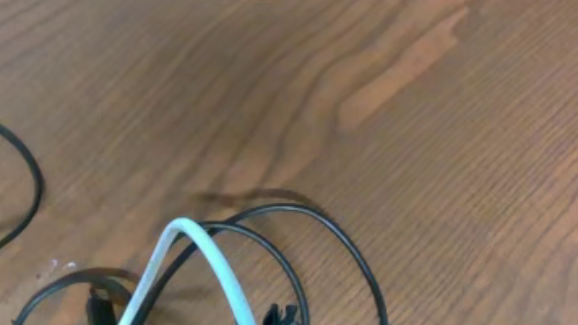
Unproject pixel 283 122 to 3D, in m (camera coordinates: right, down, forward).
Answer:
(-0.005, -0.026, 0.352)

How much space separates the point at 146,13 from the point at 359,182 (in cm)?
19.7

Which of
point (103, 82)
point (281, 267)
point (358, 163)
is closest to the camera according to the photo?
point (281, 267)

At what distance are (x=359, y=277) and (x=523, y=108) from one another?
154mm

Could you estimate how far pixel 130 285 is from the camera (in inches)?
12.55

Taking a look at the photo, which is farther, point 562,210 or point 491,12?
point 491,12

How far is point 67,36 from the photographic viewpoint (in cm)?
37.8

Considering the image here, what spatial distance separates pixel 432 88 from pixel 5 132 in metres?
0.292

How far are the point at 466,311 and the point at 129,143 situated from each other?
0.776 ft

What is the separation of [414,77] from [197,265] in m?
0.189

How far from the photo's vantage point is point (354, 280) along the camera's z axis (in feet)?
1.042

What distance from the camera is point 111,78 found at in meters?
0.366

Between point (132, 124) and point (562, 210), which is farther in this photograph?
point (132, 124)

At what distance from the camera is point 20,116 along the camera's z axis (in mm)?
358

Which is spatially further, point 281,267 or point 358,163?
point 358,163

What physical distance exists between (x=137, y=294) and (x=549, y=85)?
0.295 metres

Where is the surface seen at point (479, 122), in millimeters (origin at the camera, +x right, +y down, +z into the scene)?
(122, -25, 349)

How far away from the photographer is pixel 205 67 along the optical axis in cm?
36.7

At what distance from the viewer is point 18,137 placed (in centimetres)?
35.3

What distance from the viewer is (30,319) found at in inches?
12.32

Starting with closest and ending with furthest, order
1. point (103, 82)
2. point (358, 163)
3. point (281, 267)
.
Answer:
point (281, 267)
point (358, 163)
point (103, 82)

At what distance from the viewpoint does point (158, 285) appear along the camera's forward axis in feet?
1.040

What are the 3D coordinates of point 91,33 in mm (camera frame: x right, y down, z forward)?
(-145, -94, 379)
